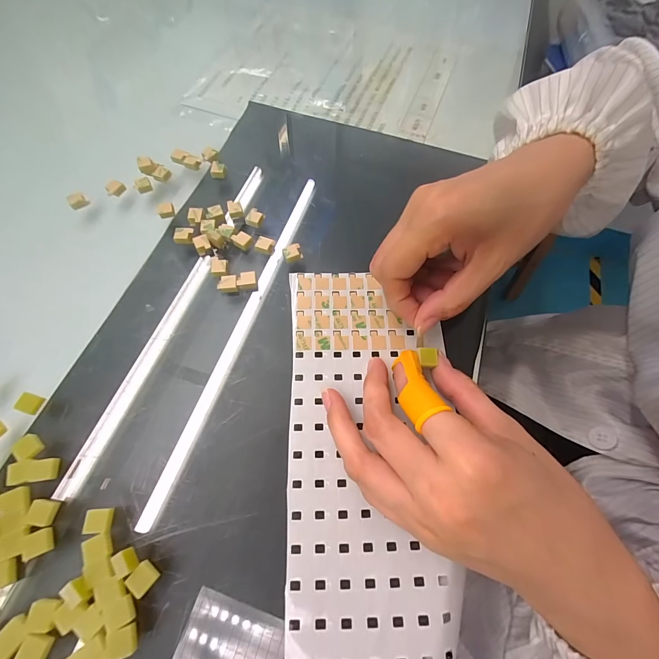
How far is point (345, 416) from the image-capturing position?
6.50 inches

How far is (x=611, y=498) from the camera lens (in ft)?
0.847

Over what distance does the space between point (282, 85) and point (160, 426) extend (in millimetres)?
882

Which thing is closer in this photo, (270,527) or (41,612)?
(41,612)

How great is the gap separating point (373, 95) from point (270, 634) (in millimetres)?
2666

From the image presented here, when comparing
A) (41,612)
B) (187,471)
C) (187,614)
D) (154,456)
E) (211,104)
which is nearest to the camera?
(41,612)

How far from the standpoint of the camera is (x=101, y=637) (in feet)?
0.453

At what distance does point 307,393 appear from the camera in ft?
0.616

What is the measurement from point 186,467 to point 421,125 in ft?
2.603

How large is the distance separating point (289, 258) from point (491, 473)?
0.171 metres

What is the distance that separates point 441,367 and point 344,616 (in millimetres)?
130

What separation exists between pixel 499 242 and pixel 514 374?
240mm

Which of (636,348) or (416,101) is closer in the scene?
(636,348)

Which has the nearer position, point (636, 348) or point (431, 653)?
point (431, 653)

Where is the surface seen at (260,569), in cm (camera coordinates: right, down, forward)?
(-46.3, 160.4, 209.7)

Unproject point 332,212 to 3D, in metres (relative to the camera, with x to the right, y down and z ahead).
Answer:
(0.010, -0.416, 1.114)

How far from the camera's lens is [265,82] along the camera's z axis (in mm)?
311

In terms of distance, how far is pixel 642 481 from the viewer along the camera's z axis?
0.852ft

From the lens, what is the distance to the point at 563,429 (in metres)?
0.291

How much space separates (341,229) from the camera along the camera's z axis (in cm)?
110.3

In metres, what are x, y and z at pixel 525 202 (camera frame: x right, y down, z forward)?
(0.097, -0.063, 0.155)

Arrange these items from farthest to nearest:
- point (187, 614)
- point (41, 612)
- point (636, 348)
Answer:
point (187, 614), point (636, 348), point (41, 612)

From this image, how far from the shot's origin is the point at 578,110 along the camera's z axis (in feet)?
0.589
